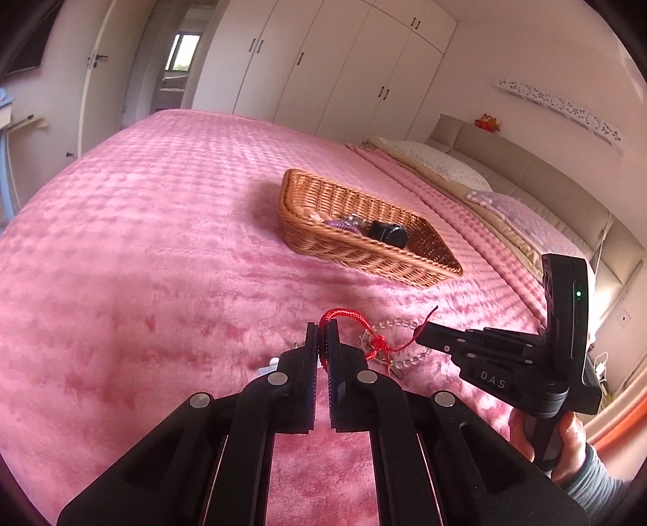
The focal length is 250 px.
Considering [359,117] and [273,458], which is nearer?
[273,458]

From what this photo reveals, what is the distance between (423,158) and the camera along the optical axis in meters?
1.237

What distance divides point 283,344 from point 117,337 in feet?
0.457

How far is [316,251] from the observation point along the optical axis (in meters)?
0.314

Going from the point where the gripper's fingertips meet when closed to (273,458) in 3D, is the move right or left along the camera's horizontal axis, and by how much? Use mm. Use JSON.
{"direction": "left", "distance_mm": 32}

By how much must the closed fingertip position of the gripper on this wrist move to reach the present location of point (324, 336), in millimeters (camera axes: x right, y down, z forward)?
(1, -2, -15)

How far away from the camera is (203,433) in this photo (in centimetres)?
5.3

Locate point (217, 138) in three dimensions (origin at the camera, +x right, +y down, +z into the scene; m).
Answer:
(-0.315, -0.382, 0.620)

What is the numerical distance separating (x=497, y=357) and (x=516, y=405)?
0.043 m

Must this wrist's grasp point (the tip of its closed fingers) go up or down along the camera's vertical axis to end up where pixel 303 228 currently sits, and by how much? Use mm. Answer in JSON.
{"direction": "up", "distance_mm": 77}

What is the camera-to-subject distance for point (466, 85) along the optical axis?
5.022ft

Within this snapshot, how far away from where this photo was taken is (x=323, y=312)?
0.250 meters

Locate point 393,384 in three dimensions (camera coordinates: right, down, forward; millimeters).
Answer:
(23, 39, 74)

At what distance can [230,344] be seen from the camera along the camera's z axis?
179 millimetres

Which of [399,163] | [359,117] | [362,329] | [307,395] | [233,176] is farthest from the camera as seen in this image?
[359,117]

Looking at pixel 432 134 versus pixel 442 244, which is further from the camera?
pixel 432 134

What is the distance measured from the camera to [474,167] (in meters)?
1.410

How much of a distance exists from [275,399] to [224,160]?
545mm

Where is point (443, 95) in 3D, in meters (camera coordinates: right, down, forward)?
(1.171, -1.675, 1.781)

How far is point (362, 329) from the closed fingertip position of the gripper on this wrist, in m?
0.130

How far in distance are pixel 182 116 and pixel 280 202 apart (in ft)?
3.100

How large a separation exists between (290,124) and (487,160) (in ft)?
5.225

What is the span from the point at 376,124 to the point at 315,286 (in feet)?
7.765

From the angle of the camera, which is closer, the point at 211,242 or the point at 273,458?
the point at 273,458

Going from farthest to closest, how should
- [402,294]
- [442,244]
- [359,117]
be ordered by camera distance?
1. [359,117]
2. [442,244]
3. [402,294]

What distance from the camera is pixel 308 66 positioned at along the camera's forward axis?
1550 millimetres

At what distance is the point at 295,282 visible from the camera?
0.270 metres
